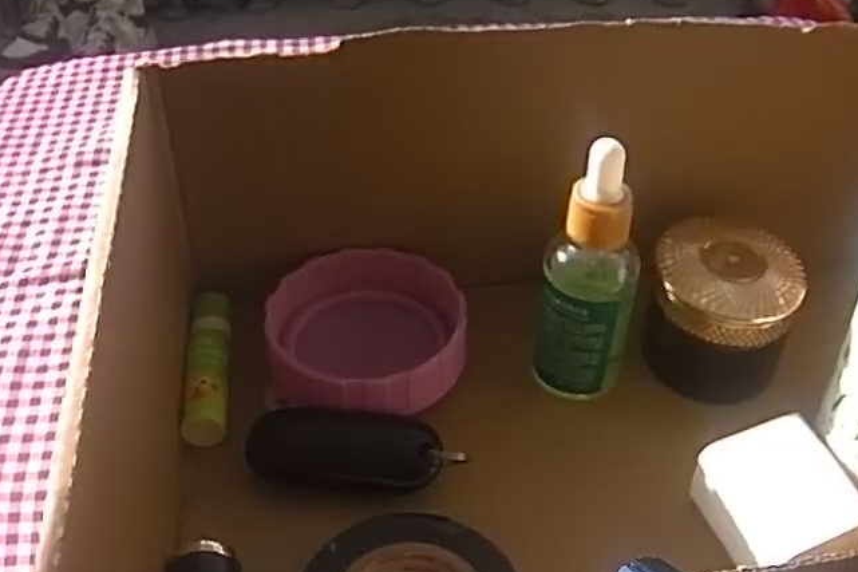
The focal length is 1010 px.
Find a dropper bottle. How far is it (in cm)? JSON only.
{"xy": [588, 275], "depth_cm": 29.8}
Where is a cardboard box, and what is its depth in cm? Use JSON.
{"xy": [431, 142], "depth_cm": 33.2}
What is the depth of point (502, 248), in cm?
36.0
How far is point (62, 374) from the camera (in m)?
0.360
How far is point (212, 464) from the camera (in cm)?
32.0
